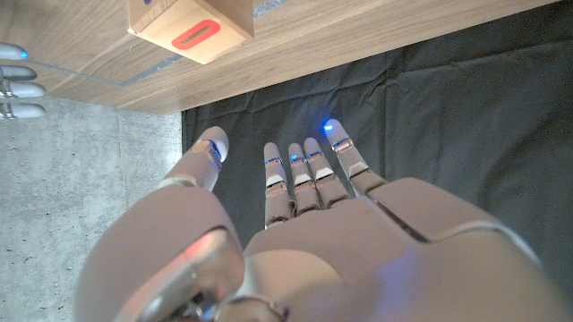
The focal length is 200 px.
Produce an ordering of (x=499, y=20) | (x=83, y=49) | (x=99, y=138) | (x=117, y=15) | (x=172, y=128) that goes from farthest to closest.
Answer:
(x=172, y=128) > (x=99, y=138) > (x=499, y=20) > (x=83, y=49) > (x=117, y=15)

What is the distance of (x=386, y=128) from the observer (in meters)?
0.494

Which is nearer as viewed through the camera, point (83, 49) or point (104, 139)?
point (83, 49)

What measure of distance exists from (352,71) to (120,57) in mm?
503

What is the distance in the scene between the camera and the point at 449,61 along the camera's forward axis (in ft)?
1.465

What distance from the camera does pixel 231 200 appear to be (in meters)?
0.704

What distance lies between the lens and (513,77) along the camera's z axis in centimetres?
40.1

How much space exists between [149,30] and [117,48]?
0.693ft

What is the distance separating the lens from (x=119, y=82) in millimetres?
444

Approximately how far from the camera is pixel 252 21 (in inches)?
8.52

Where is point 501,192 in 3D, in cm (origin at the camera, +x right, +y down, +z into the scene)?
(43.9, 4.9, 39.8)

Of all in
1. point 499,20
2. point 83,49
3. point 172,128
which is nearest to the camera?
point 83,49

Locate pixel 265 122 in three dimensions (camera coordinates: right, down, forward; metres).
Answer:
(-0.052, -0.124, 0.626)

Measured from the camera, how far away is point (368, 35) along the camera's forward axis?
0.398 metres

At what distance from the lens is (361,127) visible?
516mm

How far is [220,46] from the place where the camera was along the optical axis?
22.8cm

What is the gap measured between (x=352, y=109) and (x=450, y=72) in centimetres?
21.4

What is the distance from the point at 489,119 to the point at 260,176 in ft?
1.832

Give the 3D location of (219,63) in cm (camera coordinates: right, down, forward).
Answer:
(-12.4, -19.0, 39.9)

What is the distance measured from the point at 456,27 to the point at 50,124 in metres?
0.912

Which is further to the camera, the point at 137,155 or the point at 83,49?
the point at 137,155

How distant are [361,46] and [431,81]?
0.602 feet

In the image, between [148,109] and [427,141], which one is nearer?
[427,141]
